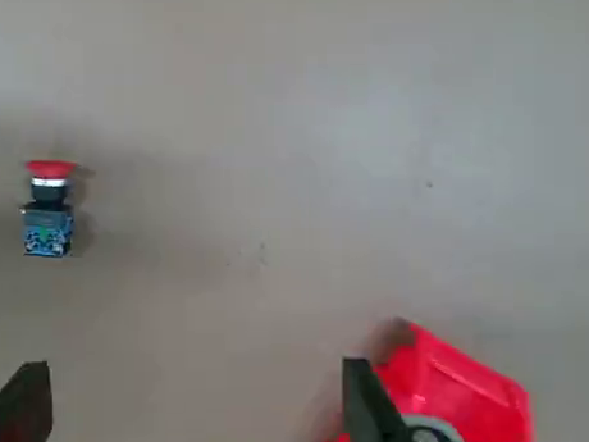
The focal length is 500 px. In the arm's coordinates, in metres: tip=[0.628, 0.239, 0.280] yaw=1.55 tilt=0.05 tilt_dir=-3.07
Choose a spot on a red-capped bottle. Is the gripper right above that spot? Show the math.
Red-capped bottle: at (48, 210)
Where the gripper would land: (221, 232)
Offset right in the image ≈ -0.141 m
Offset up in the image ≈ 0.022 m
Image right, in the arm's axes = (cos(yaw), sin(yaw)) = (cos(1.55), sin(1.55)) = (0.021, 1.000)
Image up, in the arm's axes = (-sin(yaw), cos(yaw)) = (-1.000, 0.021)
Move = offset right * image right + offset up * image up = -0.141 * (0.021, 1.000) + 0.022 * (-1.000, 0.021) = (-0.025, -0.141) m
Target = tip + move = (0.628, 0.239) + (-0.025, -0.141) = (0.603, 0.098) m
Distance to move = sqrt((-0.025)^2 + (-0.141)^2) = 0.143 m
Lined up (within 0.02 m)? 0.143 >= 0.02, so no
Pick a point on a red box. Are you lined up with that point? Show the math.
Red box: at (430, 404)
Where the gripper would land: (221, 232)
Offset right in the image ≈ 0.174 m
Offset up in the image ≈ -0.140 m
Image right, in the arm's axes = (cos(yaw), sin(yaw)) = (cos(1.55), sin(1.55)) = (0.021, 1.000)
Image up, in the arm's axes = (-sin(yaw), cos(yaw)) = (-1.000, 0.021)
Move = offset right * image right + offset up * image up = 0.174 * (0.021, 1.000) + (-0.140) * (-1.000, 0.021) = (0.144, 0.171) m
Target = tip + move = (0.628, 0.239) + (0.144, 0.171) = (0.772, 0.410) m
Distance to move = sqrt(0.144^2 + 0.171^2) = 0.224 m
Lined up (within 0.02 m)? 0.224 >= 0.02, so no
